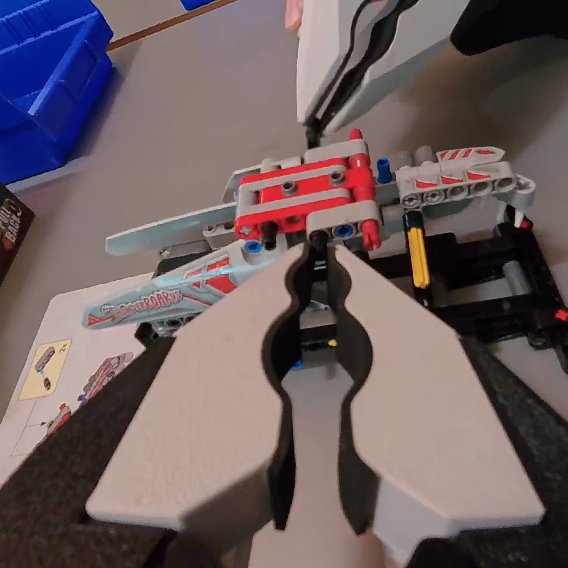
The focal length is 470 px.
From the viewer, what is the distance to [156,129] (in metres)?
0.428

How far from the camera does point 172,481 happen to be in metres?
0.069

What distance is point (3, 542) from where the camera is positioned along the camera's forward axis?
2.46 inches

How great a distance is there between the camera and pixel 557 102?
26.5 centimetres

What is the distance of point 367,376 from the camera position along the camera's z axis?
0.086 metres

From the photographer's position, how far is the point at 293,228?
151 mm

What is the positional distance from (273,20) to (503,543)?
20.46 inches

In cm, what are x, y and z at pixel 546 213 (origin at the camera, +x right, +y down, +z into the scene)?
(13.1, -3.4, 22.2)

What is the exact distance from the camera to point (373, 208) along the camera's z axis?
0.466 ft

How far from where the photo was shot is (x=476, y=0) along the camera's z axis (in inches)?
7.18

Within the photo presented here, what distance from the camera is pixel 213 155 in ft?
1.205

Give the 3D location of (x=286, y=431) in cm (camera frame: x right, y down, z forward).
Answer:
(0.1, 2.4, 7.5)

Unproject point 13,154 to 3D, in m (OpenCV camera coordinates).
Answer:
(-0.235, -0.113, 0.436)
